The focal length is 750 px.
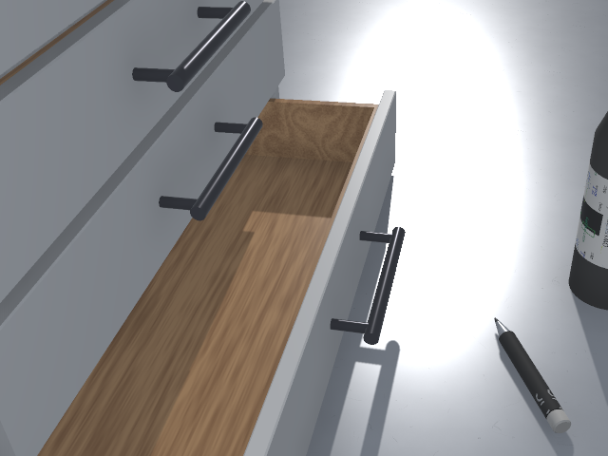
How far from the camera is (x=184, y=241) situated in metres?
0.69

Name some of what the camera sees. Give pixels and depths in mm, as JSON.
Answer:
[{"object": "marker", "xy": [533, 380], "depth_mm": 525}]

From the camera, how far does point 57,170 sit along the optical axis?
0.38 m

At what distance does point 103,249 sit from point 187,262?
0.761 feet

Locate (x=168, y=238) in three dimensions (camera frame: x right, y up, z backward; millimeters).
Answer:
(-94, -8, -522)

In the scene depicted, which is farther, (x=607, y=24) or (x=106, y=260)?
(x=607, y=24)

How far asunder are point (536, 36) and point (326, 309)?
716mm

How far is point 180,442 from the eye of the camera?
0.50 meters

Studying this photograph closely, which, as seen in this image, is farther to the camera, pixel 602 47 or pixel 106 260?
pixel 602 47

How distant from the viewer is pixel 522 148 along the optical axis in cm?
81.1

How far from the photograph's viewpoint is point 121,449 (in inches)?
19.73

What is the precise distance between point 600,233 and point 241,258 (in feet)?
0.97

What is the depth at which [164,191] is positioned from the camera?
50.9 centimetres

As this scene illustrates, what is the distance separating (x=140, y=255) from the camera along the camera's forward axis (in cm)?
48.2

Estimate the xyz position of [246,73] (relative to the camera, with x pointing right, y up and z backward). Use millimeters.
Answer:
(-49, 133, -648)

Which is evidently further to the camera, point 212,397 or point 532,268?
point 532,268

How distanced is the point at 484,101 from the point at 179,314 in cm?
49.2

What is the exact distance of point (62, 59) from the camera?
377mm
